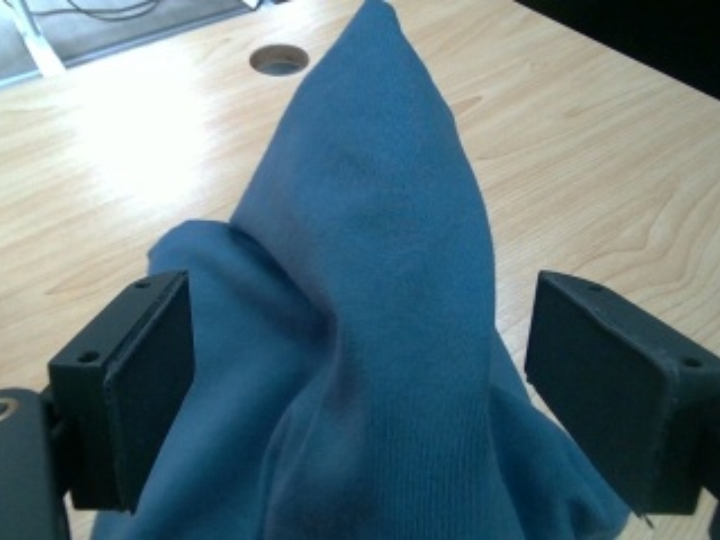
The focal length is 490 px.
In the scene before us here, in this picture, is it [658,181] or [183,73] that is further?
[183,73]

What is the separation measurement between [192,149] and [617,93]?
32.9cm

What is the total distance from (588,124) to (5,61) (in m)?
1.81

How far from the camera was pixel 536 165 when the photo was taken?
337 mm

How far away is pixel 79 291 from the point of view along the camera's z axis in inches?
9.78

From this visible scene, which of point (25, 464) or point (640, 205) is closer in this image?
point (25, 464)

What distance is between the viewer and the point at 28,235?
26.9 centimetres

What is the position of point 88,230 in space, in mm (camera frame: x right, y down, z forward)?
(-160, -23, 274)

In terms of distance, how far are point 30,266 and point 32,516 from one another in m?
0.26

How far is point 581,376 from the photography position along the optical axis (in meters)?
0.09

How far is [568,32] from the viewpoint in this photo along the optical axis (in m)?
0.46

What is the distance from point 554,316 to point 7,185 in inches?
13.06

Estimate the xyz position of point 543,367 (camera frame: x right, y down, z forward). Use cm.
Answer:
(3.6, 1.9, 9.9)

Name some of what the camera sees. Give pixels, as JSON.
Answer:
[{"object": "crumpled dark blue knit cloth", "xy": [372, 259]}]

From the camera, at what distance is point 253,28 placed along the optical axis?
1.417 feet

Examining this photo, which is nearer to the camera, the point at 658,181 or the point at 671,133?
the point at 658,181

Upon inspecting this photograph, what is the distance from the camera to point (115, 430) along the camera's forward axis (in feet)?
0.21

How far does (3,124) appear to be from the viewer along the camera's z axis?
0.33 m
